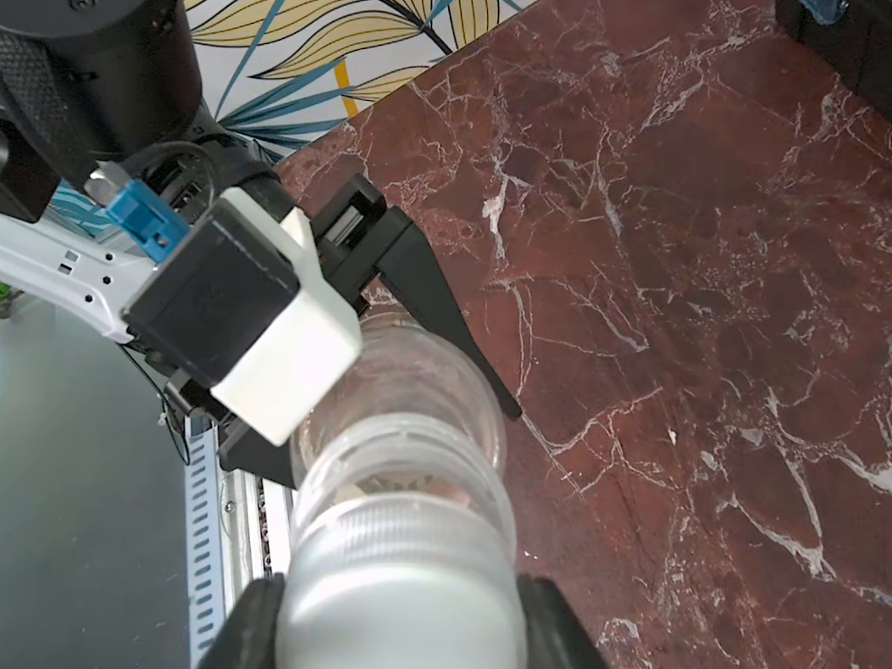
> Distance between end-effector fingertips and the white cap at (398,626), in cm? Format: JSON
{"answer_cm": 1.8}
